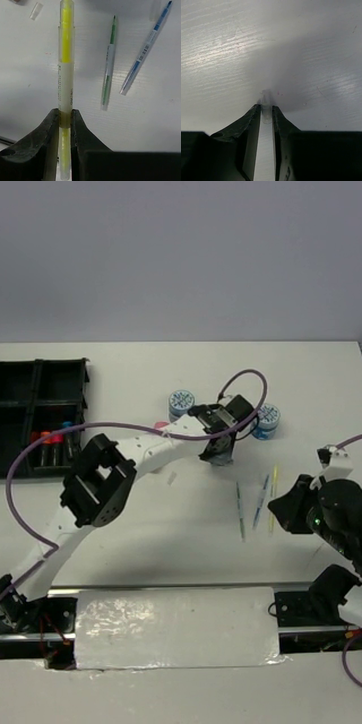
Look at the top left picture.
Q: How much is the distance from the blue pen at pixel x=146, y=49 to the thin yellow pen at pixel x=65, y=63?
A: About 20.6 cm
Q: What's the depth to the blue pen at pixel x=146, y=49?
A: About 30.2 cm
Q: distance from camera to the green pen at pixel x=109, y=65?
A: About 32.3 cm
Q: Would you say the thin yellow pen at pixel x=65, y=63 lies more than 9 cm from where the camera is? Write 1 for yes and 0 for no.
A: 1
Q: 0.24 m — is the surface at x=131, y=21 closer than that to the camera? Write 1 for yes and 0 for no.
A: 0
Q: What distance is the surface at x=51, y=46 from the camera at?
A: About 36.8 cm
